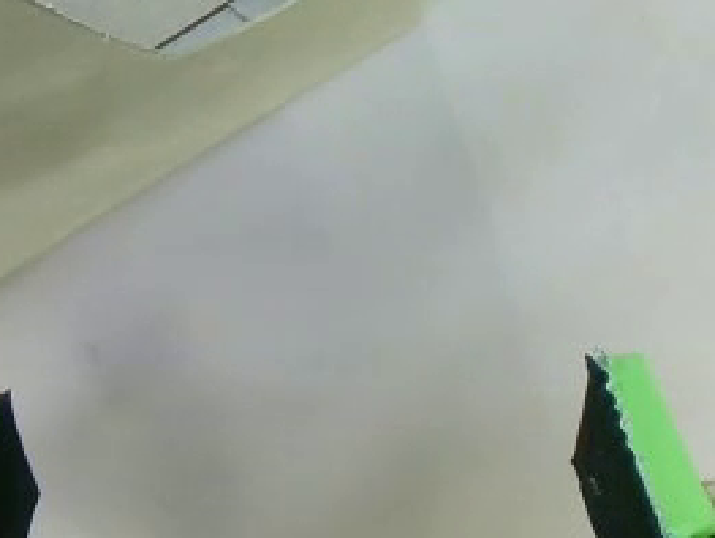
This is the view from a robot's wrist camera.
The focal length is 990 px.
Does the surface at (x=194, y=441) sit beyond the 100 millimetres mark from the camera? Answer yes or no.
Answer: Yes
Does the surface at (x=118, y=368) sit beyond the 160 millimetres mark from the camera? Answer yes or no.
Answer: Yes
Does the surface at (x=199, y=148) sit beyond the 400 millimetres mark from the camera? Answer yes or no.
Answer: No
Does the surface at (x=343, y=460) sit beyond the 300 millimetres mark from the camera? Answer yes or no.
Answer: No
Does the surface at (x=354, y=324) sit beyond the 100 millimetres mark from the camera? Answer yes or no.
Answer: Yes
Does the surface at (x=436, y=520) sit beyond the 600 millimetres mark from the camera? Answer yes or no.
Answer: No
